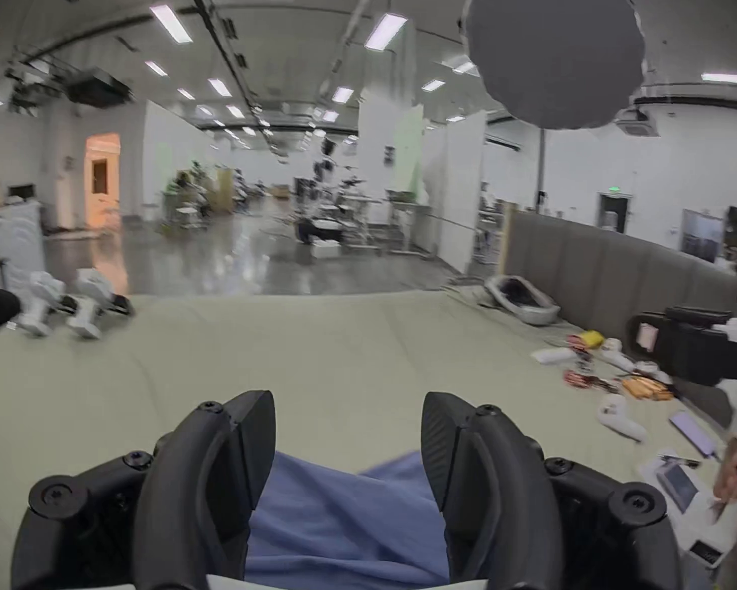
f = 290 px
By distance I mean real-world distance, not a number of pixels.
How far from the spot at (x=266, y=170) is the spot at (x=425, y=221)? A rough figure will do.

449 cm.

Please tell me the depth of the spot at (x=434, y=164) as seen from the camera. A rough figure will do.

360 cm.

What's the camera's distance to the spot at (x=208, y=126)? A rough figure will do.

578 cm.

Identify the one closer to the camera: the spot at (x=223, y=66) or the spot at (x=425, y=221).

The spot at (x=425, y=221).

